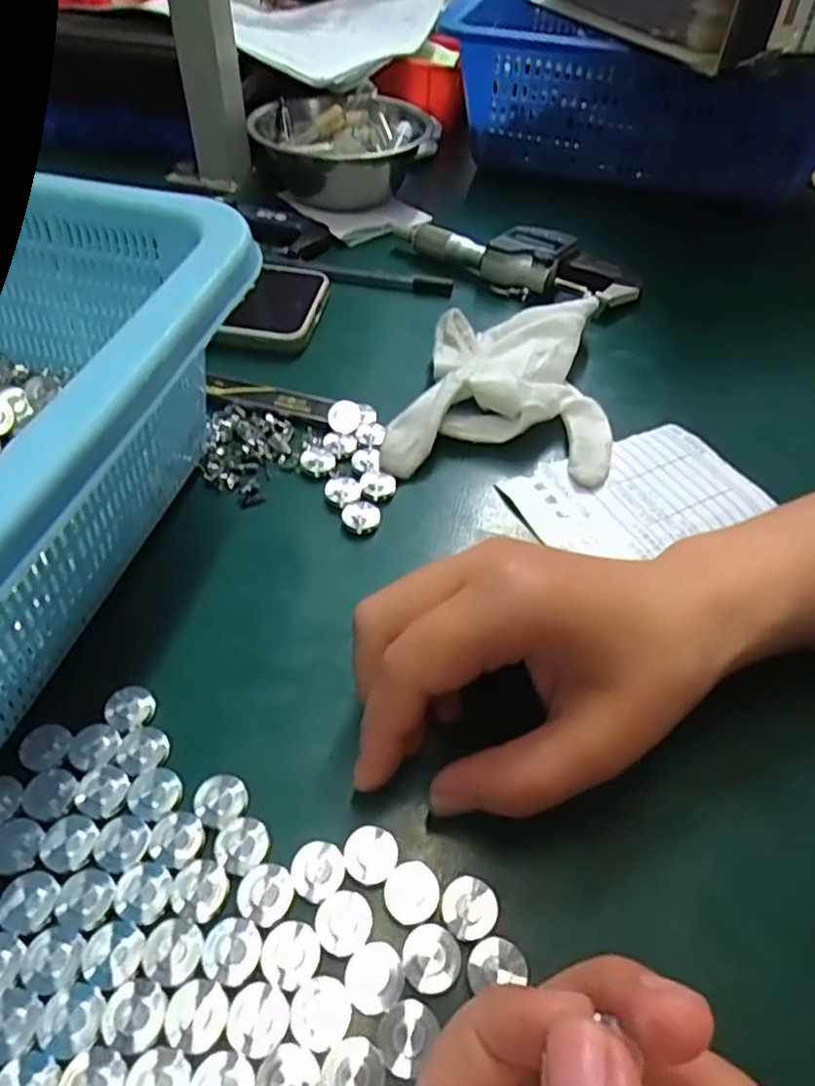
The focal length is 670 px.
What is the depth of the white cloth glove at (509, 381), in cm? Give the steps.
Edge pixels: (385, 430), (612, 430)
Physical span ≈ 11.1 cm
Span in pixels = 612 - 385 = 227 px
Distance = focal length * physical span / span in pixels = 670 * 11.1 / 227 = 32.8 cm
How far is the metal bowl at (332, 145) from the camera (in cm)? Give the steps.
Edge pixels: (251, 144), (441, 130)
Physical span ≈ 13.6 cm
Span in pixels = sqrt((441 - 251)^2 + (144 - 130)^2) = 191 px
Distance = focal length * physical span / span in pixels = 670 * 13.6 / 191 = 47.7 cm
